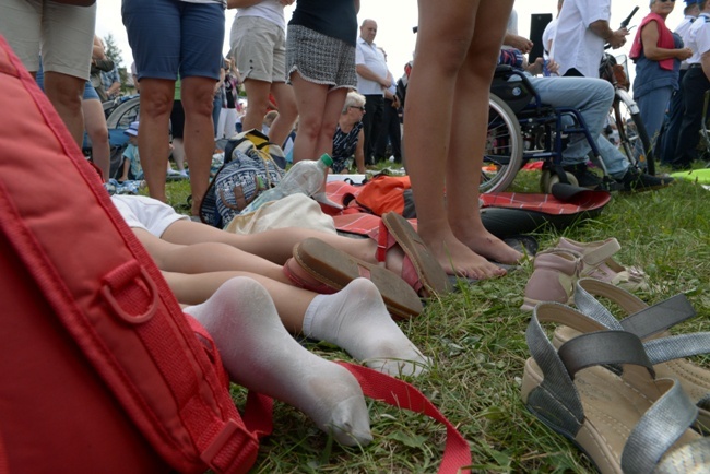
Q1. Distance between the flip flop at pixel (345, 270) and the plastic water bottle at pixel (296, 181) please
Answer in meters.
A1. I get 0.78 m.

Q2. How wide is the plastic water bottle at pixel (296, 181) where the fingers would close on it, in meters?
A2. Approximately 0.08 m.

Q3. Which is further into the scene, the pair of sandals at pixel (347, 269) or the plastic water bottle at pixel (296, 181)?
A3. the plastic water bottle

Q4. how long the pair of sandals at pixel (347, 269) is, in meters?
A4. Probably 0.26 m.

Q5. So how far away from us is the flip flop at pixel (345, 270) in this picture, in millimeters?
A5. 1274 mm, roughly.

